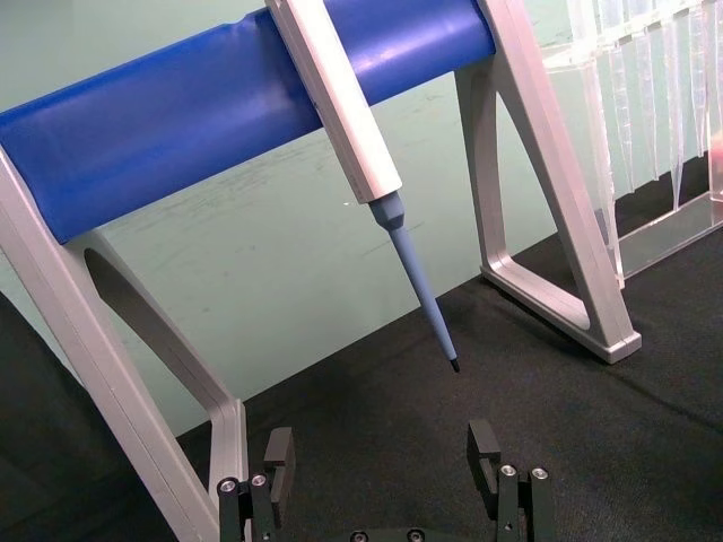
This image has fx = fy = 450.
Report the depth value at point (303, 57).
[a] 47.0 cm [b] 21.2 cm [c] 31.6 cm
[b]
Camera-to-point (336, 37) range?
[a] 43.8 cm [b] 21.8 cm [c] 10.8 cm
[b]
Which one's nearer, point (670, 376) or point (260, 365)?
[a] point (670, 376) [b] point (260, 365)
[a]
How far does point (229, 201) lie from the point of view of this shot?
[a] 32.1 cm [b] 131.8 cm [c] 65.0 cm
[c]
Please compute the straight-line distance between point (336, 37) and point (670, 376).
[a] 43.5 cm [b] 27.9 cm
[b]
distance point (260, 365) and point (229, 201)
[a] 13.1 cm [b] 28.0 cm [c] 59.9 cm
[b]
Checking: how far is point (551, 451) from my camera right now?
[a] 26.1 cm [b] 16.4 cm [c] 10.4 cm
[a]
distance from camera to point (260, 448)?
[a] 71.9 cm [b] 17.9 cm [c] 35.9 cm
[c]
